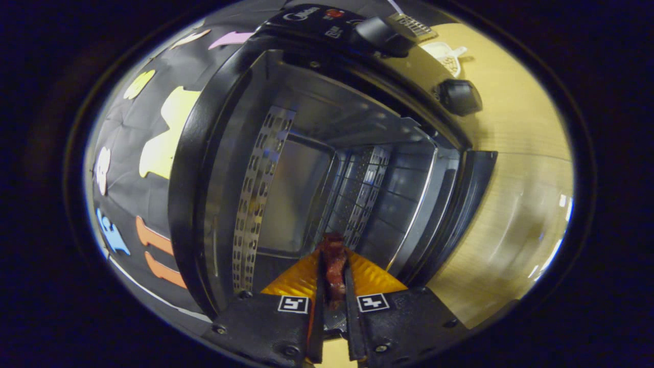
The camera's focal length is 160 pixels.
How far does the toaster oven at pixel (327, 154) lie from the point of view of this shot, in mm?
around 271 mm
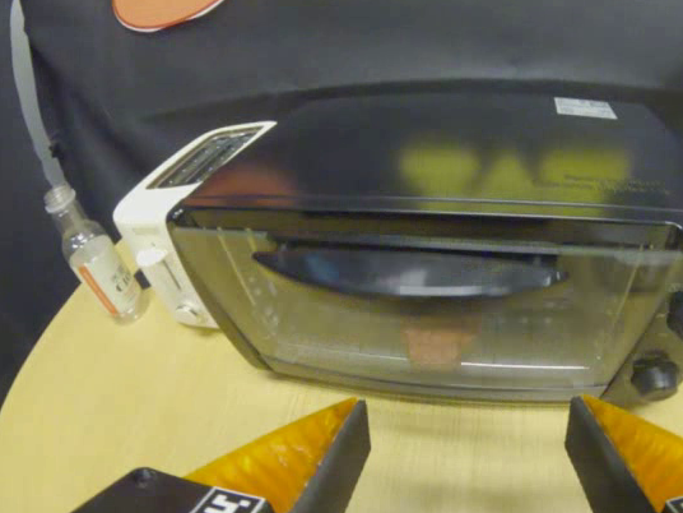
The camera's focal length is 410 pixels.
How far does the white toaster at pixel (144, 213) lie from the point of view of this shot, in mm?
around 329 mm
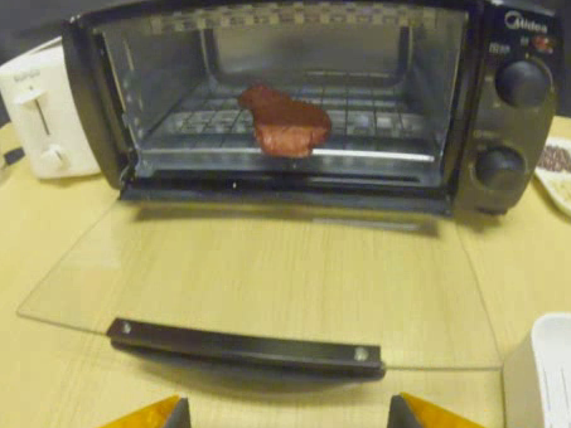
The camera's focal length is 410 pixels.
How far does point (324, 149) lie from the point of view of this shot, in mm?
around 310 mm
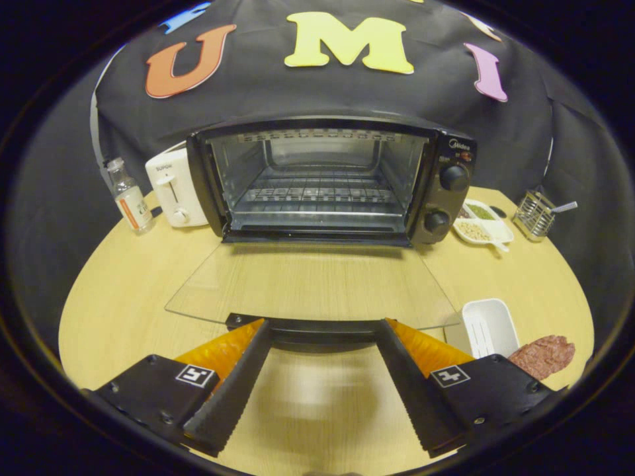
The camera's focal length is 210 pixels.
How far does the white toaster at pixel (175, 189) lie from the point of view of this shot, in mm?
around 286 mm
